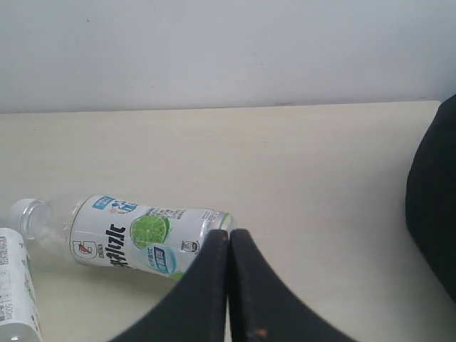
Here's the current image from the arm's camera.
Operator: Depth reading at the bottle cap?
Robot: It's 35.0 centimetres away.
Operator: Estimate how far the bottle cap sits to the left or right of the gripper tips.
Robot: It comes to 20.2 centimetres to the left.
Operator: Along the approach direction, how far must the gripper still advance to reach the white-label bottle at pixel [95, 231]?
Robot: 16.8 centimetres or so.
Operator: Right or left: which way to slide the gripper toward the white-label bottle at pixel [95, 231]?
Robot: Should be left.
